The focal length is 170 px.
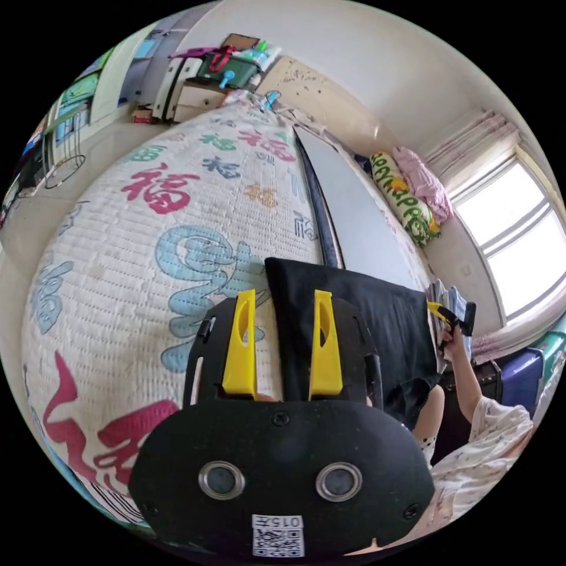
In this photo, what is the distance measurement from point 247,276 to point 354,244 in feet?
0.879

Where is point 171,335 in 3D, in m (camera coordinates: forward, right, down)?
(0.125, -0.102, 0.042)

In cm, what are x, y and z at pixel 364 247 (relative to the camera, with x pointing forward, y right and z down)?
(37.6, 20.0, -10.2)

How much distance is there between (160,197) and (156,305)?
0.150 meters

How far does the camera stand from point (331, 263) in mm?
278

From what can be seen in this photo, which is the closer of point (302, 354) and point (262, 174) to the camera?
point (302, 354)

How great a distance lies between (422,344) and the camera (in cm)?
36.1

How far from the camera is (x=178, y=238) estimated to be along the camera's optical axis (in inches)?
6.51

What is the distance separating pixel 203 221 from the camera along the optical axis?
0.194 meters

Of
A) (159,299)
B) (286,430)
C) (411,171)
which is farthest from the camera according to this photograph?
(411,171)

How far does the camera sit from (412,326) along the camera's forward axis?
34.9 cm

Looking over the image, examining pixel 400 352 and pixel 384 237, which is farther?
pixel 384 237

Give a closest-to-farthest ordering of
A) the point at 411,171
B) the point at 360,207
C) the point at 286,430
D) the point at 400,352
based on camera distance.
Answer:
the point at 286,430 < the point at 400,352 < the point at 360,207 < the point at 411,171

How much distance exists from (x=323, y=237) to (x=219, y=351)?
0.283 metres

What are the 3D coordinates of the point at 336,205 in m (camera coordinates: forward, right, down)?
(0.395, 0.138, -0.220)

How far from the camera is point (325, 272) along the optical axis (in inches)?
9.70

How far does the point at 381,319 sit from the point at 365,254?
0.164m

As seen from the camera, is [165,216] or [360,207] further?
[360,207]

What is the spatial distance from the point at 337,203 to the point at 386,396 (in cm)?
46.2

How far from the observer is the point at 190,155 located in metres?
0.227

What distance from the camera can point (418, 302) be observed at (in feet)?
1.364

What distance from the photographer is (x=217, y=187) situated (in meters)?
0.227

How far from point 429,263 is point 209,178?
5.922 feet
